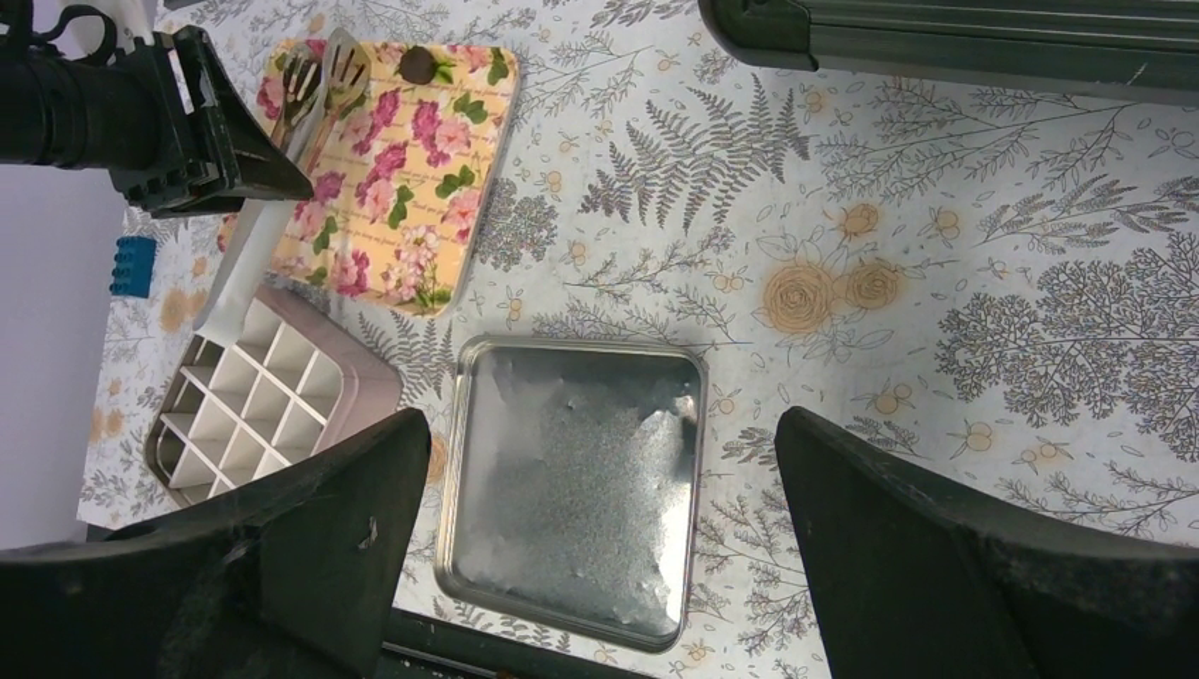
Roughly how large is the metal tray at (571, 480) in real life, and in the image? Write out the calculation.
True size: about 18.8 cm
Edges: (555, 626), (588, 342)
Apparent size = sqrt((588 - 555)^2 + (626 - 342)^2) = 286 px
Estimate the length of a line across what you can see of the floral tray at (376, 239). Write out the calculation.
True size: about 21.5 cm
Edges: (359, 297), (433, 45)
Apparent size = sqrt((433 - 359)^2 + (297 - 45)^2) = 263 px
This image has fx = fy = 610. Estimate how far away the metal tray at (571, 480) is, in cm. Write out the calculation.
Distance = focal length * true size / apparent size = 610 * 18.8 / 286 = 40.1 cm
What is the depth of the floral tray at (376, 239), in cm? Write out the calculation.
Distance = focal length * true size / apparent size = 610 * 21.5 / 263 = 49.9 cm
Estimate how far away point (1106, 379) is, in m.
0.297
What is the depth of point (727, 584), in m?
0.360
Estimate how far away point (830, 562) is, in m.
0.114
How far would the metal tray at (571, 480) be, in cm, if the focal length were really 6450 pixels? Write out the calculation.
Distance = focal length * true size / apparent size = 6450 * 18.8 / 286 = 424.0 cm
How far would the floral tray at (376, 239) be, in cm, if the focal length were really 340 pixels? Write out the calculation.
Distance = focal length * true size / apparent size = 340 * 21.5 / 263 = 27.8 cm
